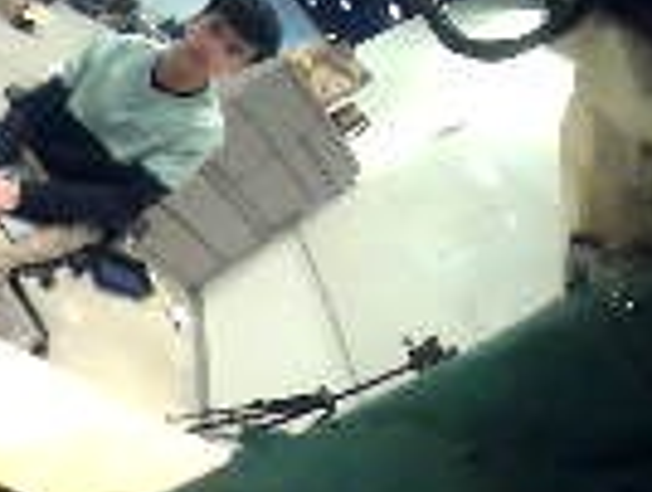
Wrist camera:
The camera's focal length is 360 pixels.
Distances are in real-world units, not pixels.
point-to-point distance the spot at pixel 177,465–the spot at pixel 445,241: 1.68 m
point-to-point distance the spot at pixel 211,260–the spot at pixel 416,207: 1.30 m
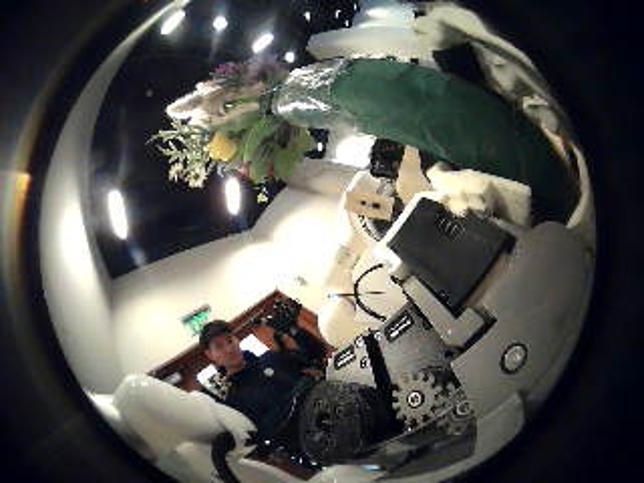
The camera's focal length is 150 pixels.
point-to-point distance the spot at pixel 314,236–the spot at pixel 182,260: 2.25 m
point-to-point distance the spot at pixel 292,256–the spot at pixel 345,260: 2.04 m
